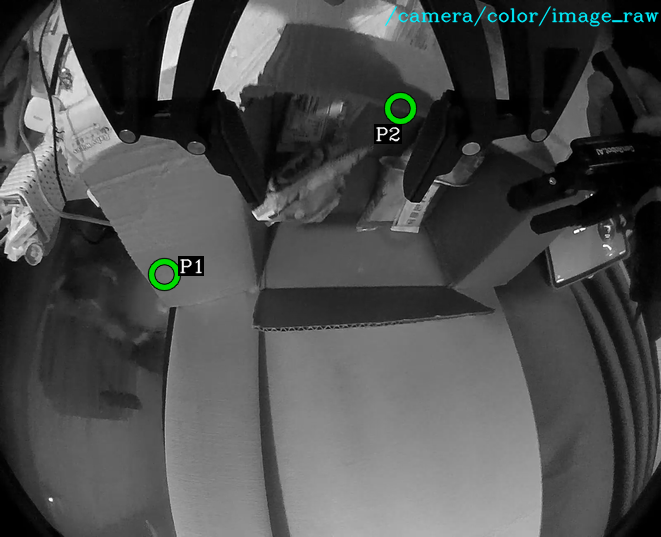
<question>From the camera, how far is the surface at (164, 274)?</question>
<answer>About 20.3 cm from the camera.</answer>
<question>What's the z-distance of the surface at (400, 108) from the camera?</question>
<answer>About 12.6 cm from the camera.</answer>
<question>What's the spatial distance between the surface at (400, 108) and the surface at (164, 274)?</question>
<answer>Best guess: 23.6 cm.</answer>
